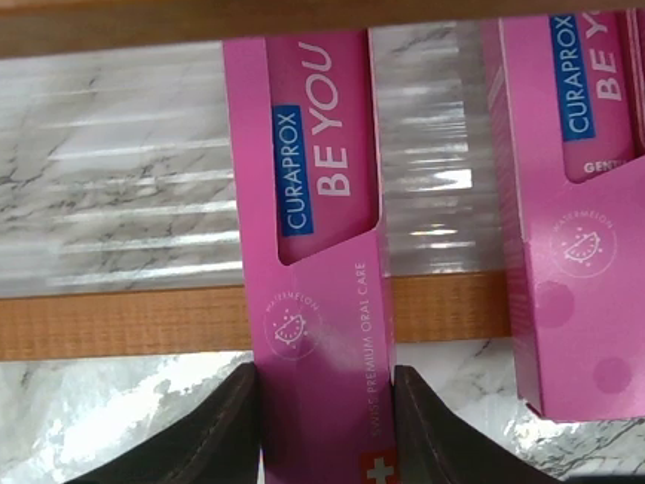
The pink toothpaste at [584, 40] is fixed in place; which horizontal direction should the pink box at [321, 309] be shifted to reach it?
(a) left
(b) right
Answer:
(b)
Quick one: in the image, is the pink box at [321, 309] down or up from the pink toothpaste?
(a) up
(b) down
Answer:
(b)
